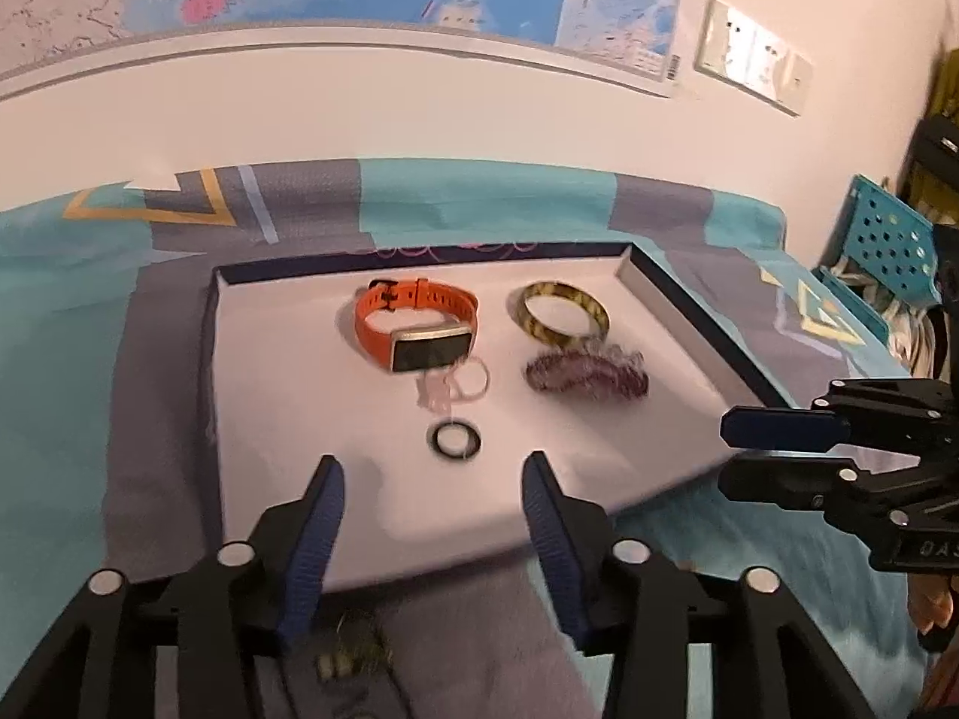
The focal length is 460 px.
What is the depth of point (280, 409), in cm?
20.8
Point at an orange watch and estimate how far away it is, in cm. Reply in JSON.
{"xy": [429, 346], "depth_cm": 22.8}
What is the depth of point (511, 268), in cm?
30.5
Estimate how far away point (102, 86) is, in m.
0.232
